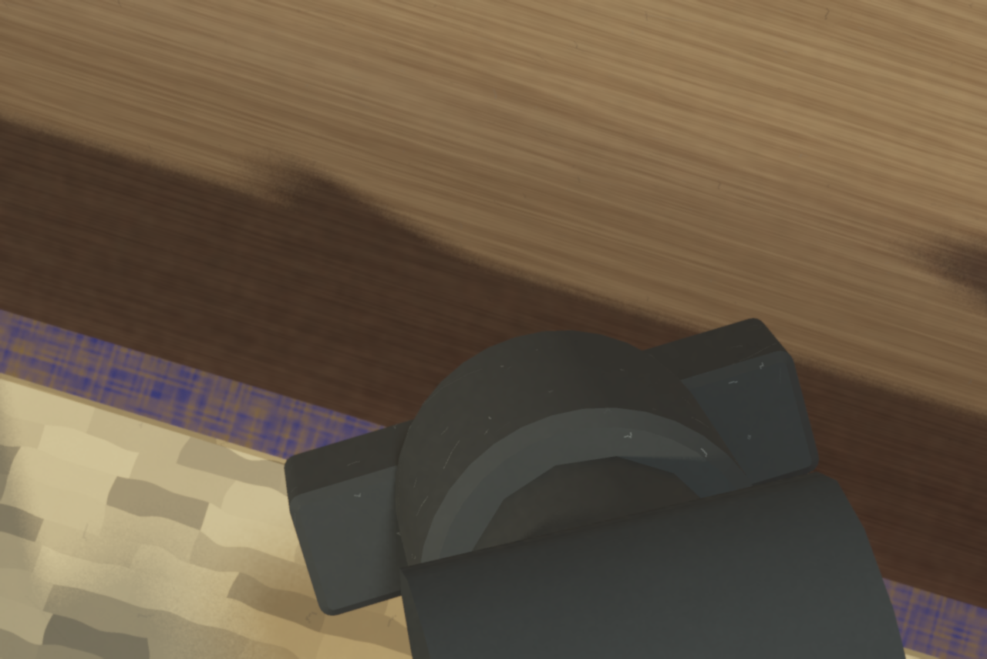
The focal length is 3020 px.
Input: I want to know how far the spot at 473,194 is from the camera. Answer in millimeters. Reply in plain English.
Output: In camera coordinates, the spot at 473,194 has a depth of 1053 millimetres.
Input: I want to know how far the spot at 808,391 is from the camera. Answer in millimeters. Reply in plain English.
Output: In camera coordinates, the spot at 808,391 has a depth of 1217 millimetres.
Input: I want to know how far the spot at 218,380 is from the camera. Answer in millimeters. Reply in plain English.
Output: In camera coordinates, the spot at 218,380 has a depth of 1654 millimetres.
